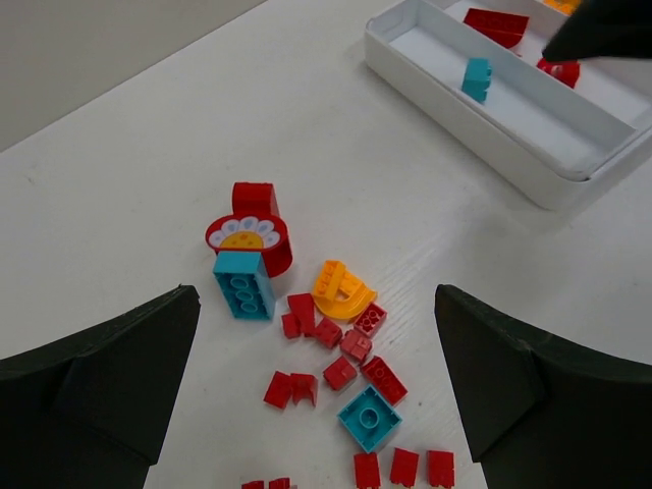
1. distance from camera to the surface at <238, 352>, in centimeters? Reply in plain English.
It's roughly 31.7 cm from the lens.
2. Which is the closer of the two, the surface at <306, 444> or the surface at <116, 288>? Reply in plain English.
The surface at <306, 444> is closest.
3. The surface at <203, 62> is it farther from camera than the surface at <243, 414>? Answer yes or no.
yes
